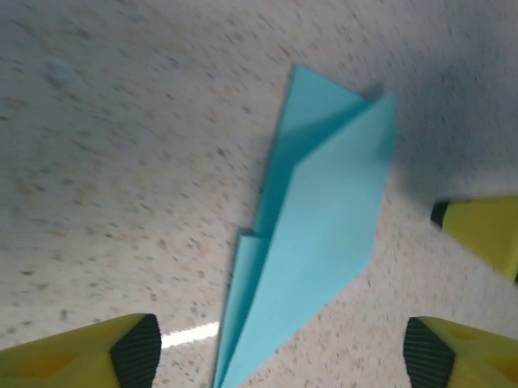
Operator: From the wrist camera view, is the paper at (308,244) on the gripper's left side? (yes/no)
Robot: No
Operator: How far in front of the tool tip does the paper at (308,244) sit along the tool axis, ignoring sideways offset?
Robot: 9.7 cm
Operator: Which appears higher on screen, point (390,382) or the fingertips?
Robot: The fingertips
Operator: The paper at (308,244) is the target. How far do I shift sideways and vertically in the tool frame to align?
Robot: 1.5 cm to the right / 3.5 cm down
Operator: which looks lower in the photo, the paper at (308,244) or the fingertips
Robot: The fingertips
